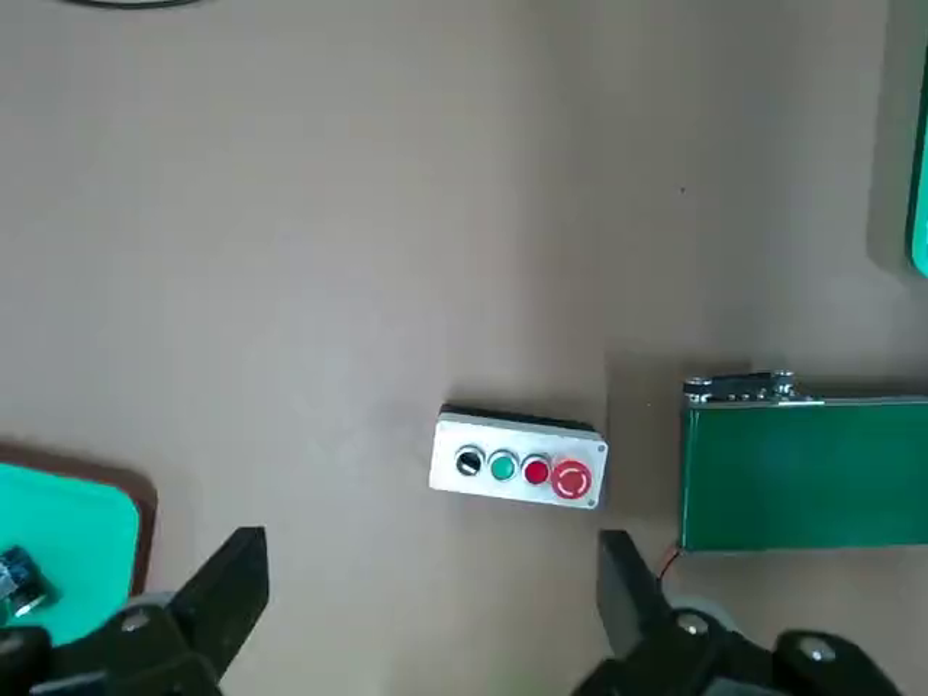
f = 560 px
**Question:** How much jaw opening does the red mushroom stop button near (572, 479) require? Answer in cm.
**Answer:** My estimate is 3.8 centimeters.

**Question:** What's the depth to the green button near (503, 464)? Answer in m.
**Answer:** Roughly 0.547 meters.

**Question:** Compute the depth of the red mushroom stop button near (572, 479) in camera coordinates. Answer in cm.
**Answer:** Approximately 53.9 centimeters.

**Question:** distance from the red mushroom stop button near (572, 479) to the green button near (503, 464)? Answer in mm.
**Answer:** My estimate is 66 millimeters.

